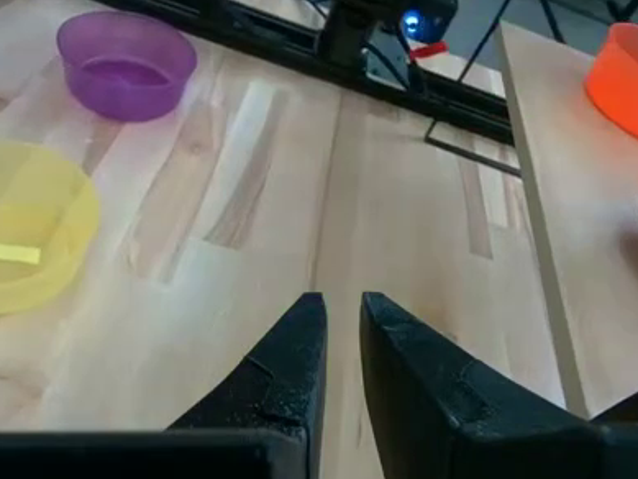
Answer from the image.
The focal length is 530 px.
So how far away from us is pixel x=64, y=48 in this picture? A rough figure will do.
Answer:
approx. 18 in
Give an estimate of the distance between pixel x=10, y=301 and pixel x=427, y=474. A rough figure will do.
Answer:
approx. 12 in
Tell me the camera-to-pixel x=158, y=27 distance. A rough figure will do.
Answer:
approx. 20 in
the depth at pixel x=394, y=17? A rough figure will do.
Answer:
approx. 22 in
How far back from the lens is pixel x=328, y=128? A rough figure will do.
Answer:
approx. 22 in
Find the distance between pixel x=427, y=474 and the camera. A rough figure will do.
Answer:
approx. 3 in
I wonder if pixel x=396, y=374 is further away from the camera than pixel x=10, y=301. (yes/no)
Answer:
no
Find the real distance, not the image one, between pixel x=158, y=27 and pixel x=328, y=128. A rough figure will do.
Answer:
approx. 8 in
